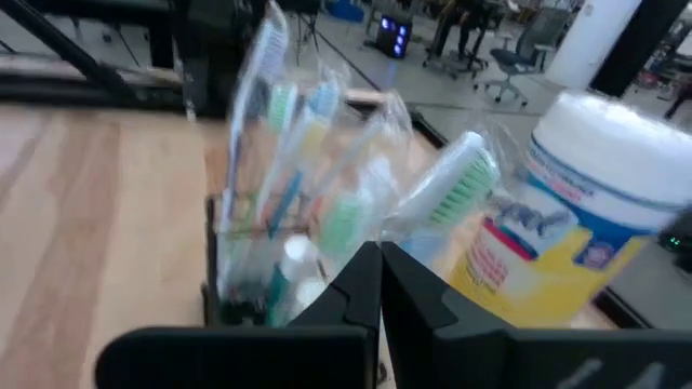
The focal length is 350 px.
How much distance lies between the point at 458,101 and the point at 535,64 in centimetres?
122.7

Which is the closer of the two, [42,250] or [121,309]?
[121,309]

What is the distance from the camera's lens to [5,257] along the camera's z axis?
0.280 meters

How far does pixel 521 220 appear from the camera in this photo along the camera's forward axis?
0.261 m

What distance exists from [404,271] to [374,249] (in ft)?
0.059

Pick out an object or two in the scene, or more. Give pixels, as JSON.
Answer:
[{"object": "toothbrush tops", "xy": [463, 184]}]

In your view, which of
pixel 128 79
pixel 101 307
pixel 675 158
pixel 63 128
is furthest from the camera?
pixel 128 79

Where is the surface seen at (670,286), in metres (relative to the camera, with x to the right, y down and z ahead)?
(1.947, 0.547, 2.075)

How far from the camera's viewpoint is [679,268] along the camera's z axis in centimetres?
227.2

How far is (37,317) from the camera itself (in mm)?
249

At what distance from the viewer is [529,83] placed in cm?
528.9

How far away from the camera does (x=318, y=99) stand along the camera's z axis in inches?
7.68

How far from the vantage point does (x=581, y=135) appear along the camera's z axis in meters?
0.223

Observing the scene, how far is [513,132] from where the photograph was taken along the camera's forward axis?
3605 millimetres

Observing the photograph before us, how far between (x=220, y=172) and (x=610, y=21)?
6614 mm

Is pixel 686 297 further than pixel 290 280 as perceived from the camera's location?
Yes

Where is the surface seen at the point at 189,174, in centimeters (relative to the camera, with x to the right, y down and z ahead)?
(-18.9, -2.6, 42.2)

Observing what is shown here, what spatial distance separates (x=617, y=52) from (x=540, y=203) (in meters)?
6.994
